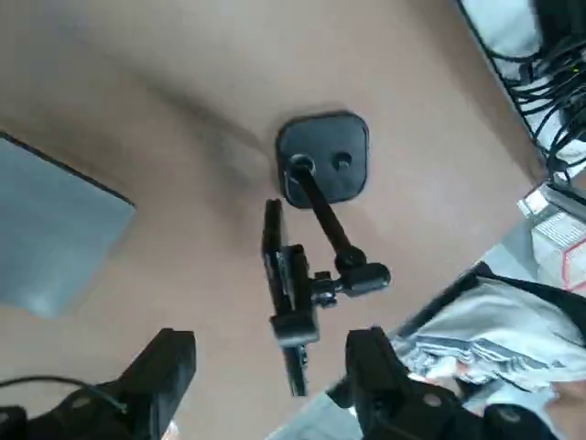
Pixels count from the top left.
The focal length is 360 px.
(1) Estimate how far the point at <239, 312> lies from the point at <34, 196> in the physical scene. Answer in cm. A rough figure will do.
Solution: Approximately 33 centimetres.
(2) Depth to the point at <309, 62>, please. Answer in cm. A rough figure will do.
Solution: Approximately 41 centimetres.
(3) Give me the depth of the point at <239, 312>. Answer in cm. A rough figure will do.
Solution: Approximately 58 centimetres.
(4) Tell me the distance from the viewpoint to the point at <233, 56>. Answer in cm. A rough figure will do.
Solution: Approximately 39 centimetres.
